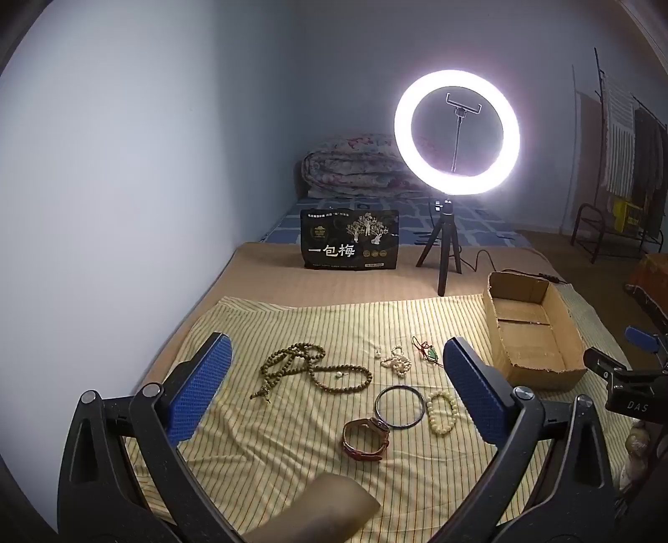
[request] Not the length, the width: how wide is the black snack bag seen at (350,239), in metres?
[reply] 0.147
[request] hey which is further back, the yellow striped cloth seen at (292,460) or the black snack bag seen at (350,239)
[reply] black snack bag
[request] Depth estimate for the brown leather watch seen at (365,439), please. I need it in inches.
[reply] 10.6
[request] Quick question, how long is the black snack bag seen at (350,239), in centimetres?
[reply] 23.7
